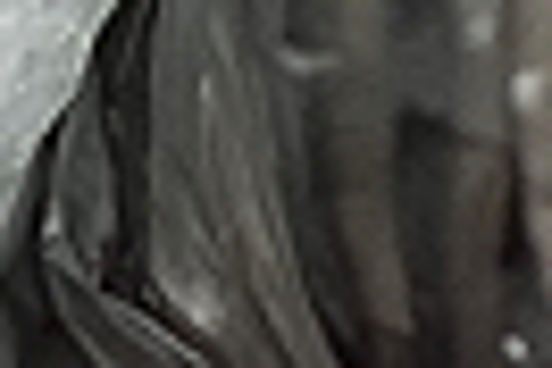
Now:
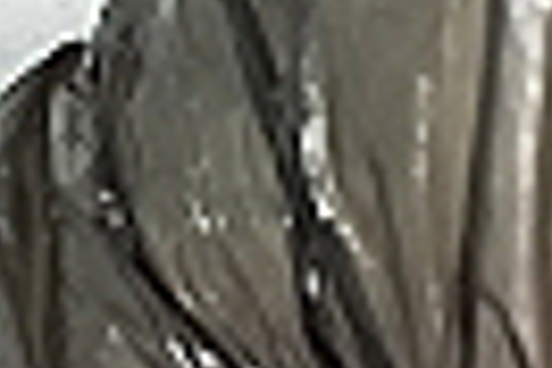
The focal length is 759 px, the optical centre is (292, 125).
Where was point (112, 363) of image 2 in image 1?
out of view
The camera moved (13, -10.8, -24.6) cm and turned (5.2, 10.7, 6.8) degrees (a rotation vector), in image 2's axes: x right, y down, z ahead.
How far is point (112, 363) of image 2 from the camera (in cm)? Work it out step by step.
Match in image 1: out of view, so can't triangulate
Estimated depth ≈ 12.8 cm
